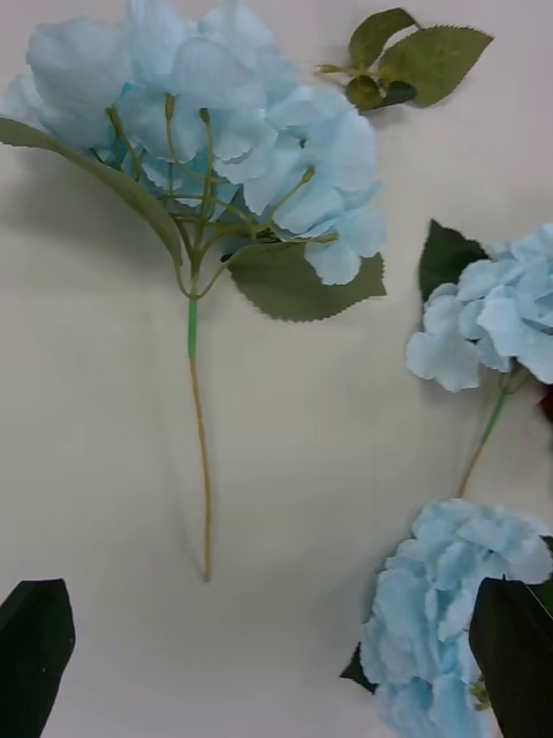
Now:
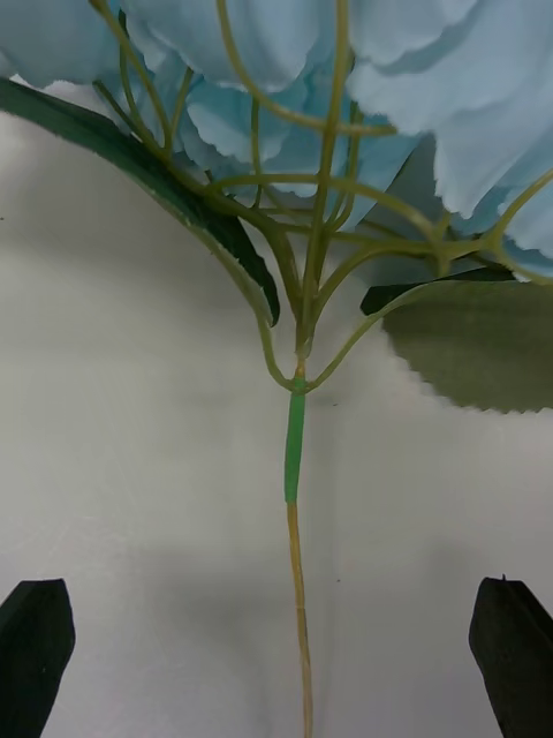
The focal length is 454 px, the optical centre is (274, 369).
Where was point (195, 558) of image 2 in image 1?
[135, 413]
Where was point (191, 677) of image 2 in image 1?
[135, 491]
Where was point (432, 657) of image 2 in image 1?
[273, 463]
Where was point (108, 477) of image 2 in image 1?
[81, 365]
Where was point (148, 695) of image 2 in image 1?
[108, 507]
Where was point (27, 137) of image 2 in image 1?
[30, 168]
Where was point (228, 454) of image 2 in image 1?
[152, 348]
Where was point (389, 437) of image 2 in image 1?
[239, 336]
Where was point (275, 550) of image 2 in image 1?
[182, 404]
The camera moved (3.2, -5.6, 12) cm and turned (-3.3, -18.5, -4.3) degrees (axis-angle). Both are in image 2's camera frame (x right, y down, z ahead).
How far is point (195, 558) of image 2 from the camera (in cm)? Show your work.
In image 1: (135, 413)
Lens distortion: small
Without the rotation = (135, 413) rotated by (3.3, 18.5, 4.3) degrees = (284, 381)
Parallax in y = 381 - 558 = -177 px
Pixels from centre = 381 - 369 = 12 px
Depth = (focal length * move down - pixels from centre * move ahead) / parallax = (454 * (-5.6) - 12 * 12) / (-177) = (-2542.4 - 144) / (-177) = -2686.4 / (-177) = 15.2 cm
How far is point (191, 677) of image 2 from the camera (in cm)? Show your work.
In image 1: (135, 491)
Lens distortion: small
Without the rotation = (135, 491) rotated by (3.3, 18.5, 4.3) degrees = (279, 454)
Parallax in y = 454 - 677 = -223 px
Pixels from centre = 454 - 369 = 85 px
Depth = (focal length * move down - pixels from centre * move ahead) / parallax = (454 * (-5.6) - 85 * 12) / (-223) = (-2542.4 - 1020) / (-223) = -3562.4 / (-223) = 16.0 cm
